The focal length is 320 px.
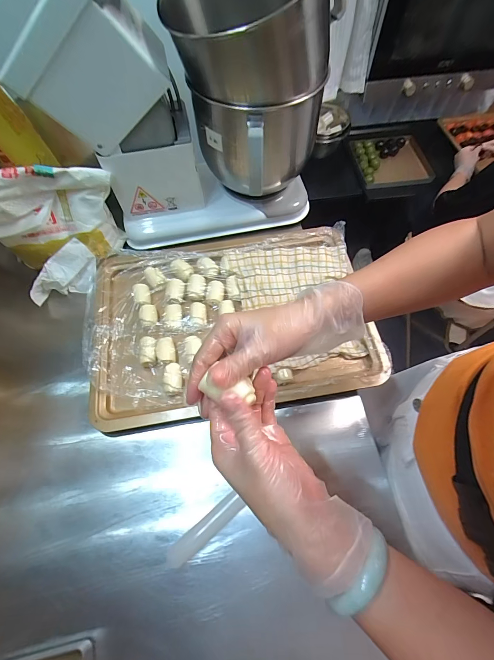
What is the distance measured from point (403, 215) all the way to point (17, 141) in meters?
1.409

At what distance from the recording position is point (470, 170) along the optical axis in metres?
1.185

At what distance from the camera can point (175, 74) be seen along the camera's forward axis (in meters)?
0.513

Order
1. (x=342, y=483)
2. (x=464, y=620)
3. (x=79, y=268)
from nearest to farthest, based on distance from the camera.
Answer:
1. (x=464, y=620)
2. (x=342, y=483)
3. (x=79, y=268)

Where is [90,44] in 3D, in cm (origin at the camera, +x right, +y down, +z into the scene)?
(-22.6, -41.0, 45.4)

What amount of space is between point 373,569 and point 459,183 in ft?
4.534

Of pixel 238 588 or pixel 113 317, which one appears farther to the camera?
pixel 113 317

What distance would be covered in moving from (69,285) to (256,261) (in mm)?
369

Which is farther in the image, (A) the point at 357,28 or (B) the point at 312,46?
(A) the point at 357,28

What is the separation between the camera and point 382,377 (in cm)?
49.4

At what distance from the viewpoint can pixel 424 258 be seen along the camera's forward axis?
307 mm

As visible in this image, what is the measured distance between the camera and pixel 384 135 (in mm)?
1527

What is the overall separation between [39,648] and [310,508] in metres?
0.439

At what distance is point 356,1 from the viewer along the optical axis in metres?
1.030

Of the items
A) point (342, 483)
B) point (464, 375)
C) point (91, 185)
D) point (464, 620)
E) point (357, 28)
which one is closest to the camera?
point (464, 620)

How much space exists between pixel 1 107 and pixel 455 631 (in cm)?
82.4

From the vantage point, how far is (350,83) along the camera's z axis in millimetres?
1340

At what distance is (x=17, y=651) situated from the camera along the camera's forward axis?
0.386 meters

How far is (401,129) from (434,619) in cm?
190.3

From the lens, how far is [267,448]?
0.225 m

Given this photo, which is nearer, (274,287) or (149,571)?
(149,571)

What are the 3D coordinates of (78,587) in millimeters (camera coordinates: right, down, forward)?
(-219, 333, 409)

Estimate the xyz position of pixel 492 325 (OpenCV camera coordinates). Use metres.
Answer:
(0.716, -0.013, 0.919)
